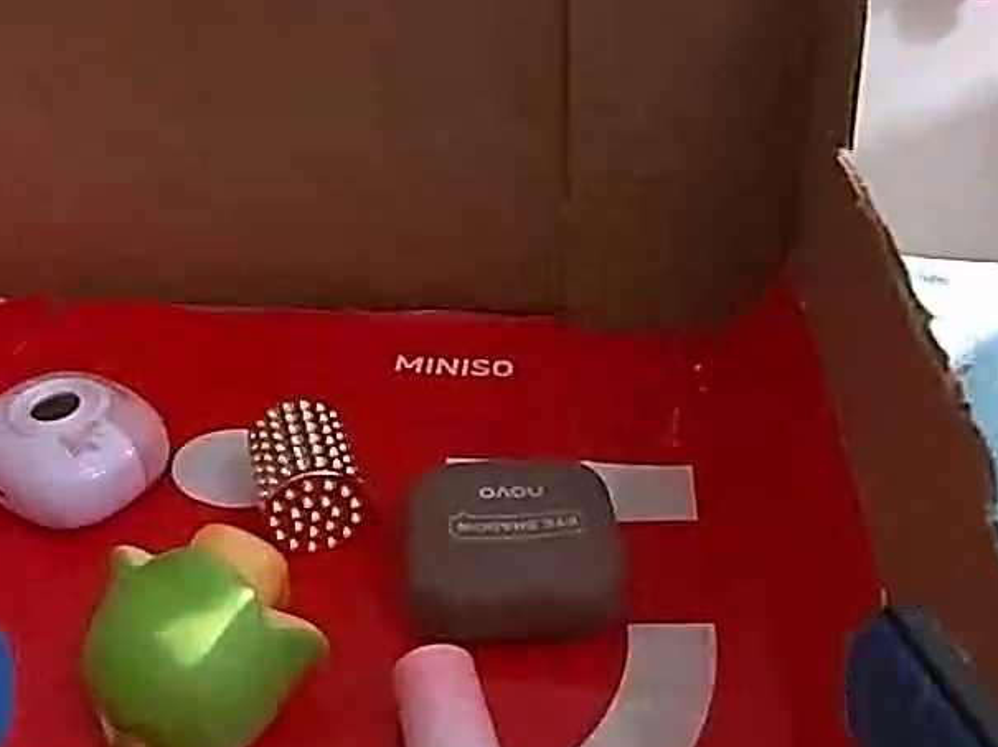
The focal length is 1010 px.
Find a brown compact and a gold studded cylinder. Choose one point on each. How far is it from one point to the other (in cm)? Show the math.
Brown compact: at (515, 551), depth: about 21.1 cm
Gold studded cylinder: at (312, 472), depth: about 23.3 cm
Offset across the image: about 4.7 cm
Depth offset = 23.3 - 21.1 = 2.2 cm
Distance = sqrt(offset across the image^2 + depth offset^2) = sqrt(4.7^2 + 2.2^2) = 5.2 cm
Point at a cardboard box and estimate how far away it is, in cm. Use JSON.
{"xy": [391, 73], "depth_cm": 28.1}
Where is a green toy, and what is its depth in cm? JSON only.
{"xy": [193, 658], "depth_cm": 17.1}
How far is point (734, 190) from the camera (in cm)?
28.0
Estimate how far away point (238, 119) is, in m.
0.295
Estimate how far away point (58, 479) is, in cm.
22.8
